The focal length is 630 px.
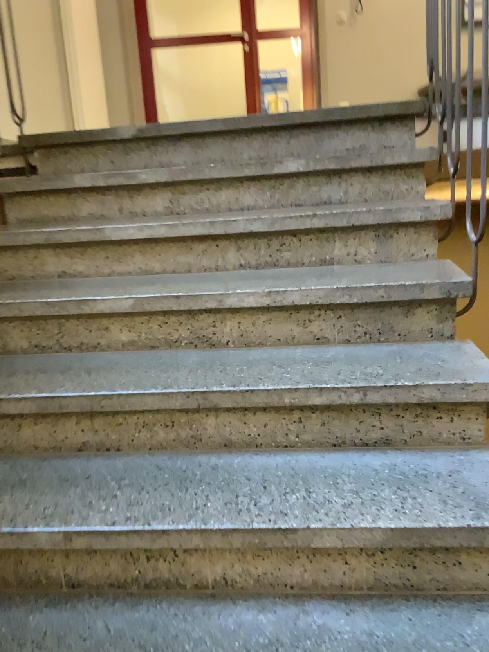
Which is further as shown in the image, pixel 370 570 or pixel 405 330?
pixel 405 330

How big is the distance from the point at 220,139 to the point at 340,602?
5.85 ft

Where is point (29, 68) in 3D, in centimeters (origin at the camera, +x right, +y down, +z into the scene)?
(-144, -172, 418)

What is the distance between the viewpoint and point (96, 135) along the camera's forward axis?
2.60 m

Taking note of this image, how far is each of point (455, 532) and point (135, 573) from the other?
24.8 inches

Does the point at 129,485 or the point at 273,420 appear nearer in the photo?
the point at 129,485

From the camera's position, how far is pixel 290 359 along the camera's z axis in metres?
1.52

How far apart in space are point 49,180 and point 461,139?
152 centimetres

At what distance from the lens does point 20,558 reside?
1.29m

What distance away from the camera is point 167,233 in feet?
6.67

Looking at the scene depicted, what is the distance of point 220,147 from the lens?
7.86 feet

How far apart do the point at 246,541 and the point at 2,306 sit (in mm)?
1033

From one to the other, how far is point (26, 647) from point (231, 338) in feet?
2.90

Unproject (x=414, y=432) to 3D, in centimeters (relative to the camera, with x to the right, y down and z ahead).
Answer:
(38, 24, 143)

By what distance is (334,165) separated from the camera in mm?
2145

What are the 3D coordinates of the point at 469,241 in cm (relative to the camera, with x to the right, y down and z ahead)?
(60, -22, 167)

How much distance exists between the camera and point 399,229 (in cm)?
189

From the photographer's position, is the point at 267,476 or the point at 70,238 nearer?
the point at 267,476

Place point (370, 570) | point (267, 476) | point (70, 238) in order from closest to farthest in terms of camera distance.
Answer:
point (370, 570)
point (267, 476)
point (70, 238)

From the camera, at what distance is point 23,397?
58.6 inches

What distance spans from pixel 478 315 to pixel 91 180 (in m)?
1.46

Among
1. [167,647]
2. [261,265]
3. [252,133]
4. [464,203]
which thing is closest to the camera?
[167,647]

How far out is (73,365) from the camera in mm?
1663
